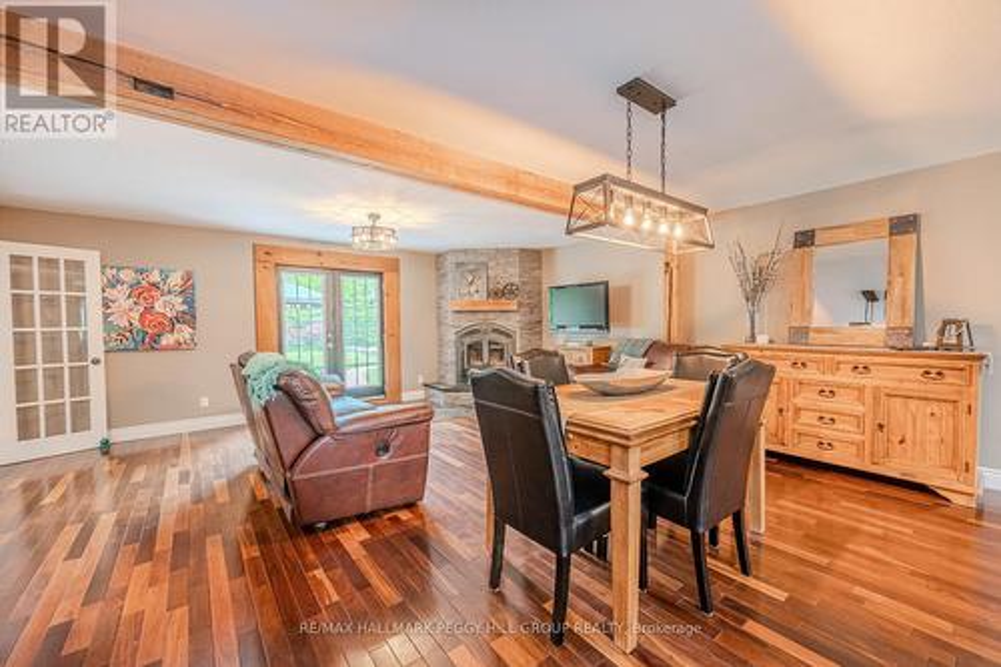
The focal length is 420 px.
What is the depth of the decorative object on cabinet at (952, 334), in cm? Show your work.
Edge pixels: (935, 334), (972, 334)
True size ~ 26.8 cm
Apparent size = 972 - 935 = 37 px
Distance from the camera = focal length * true size / apparent size = 420 * 26.8 / 37 = 304.2 cm
